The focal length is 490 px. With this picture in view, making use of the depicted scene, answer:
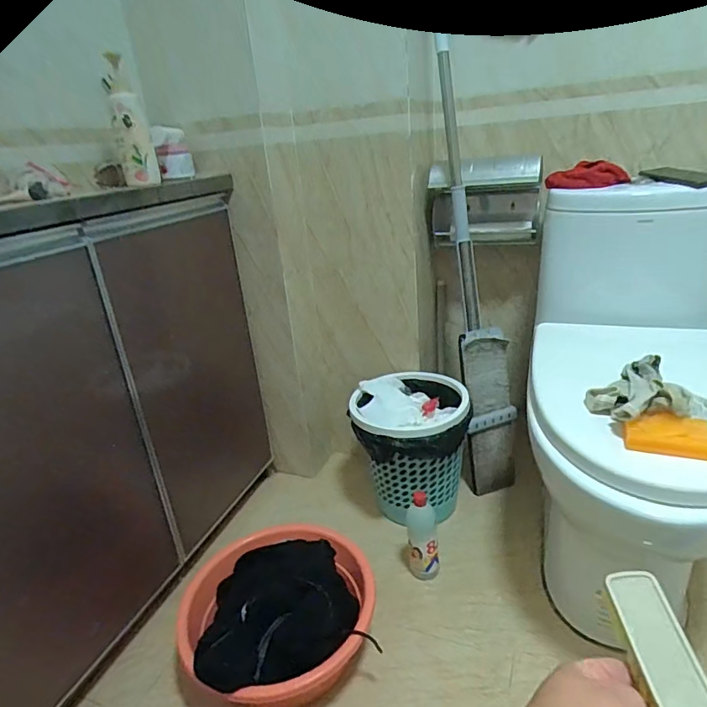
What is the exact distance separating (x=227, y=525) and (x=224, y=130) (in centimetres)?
86.8

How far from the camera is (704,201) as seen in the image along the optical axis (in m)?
0.877

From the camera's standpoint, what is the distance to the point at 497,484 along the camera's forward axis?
47.19 inches

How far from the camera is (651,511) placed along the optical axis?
649 millimetres

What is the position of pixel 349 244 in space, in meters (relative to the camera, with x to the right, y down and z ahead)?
(-0.009, -0.254, 1.146)

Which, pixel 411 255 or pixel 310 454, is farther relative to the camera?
pixel 310 454

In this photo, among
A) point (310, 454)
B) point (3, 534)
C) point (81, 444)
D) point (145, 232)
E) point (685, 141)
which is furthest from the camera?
point (310, 454)

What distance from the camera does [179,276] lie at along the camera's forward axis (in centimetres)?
100.6

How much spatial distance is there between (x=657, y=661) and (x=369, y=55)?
3.378ft

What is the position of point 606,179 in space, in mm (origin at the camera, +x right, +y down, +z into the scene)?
(494, -340, 958)

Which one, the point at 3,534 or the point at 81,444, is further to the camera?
the point at 81,444

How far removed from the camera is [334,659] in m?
0.750

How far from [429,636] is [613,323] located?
70.2 centimetres

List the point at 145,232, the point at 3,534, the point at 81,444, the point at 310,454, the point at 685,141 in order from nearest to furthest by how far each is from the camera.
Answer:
the point at 3,534 < the point at 81,444 < the point at 145,232 < the point at 685,141 < the point at 310,454

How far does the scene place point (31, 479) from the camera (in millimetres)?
699

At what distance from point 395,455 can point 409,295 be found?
36.4cm

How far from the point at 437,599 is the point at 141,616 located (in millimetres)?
583

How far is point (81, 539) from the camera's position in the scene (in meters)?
0.814

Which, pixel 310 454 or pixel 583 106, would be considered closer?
pixel 583 106

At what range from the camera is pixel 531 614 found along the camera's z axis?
91.2 centimetres

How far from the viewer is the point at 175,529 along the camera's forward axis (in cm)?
98.9

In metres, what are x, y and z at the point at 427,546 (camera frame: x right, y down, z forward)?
(0.147, 0.381, 0.971)

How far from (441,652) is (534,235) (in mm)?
870
